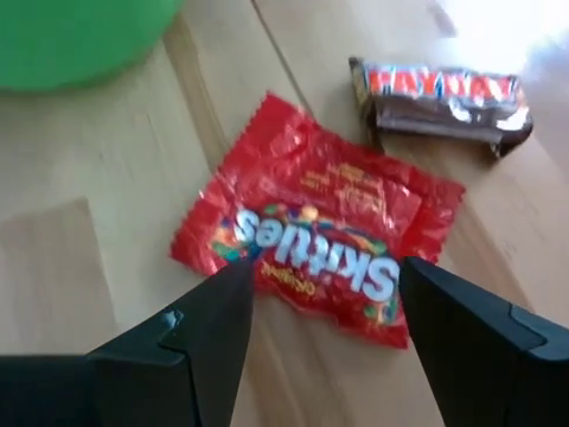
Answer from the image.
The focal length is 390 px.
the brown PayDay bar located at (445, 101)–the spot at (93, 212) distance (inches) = 5
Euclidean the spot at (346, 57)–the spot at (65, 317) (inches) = 6
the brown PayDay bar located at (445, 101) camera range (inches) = 5
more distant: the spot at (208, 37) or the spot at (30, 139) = spot at (208, 37)
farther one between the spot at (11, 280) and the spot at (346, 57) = spot at (346, 57)
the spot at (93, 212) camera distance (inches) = 5
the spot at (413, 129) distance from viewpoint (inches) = 5
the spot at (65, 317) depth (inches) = 5
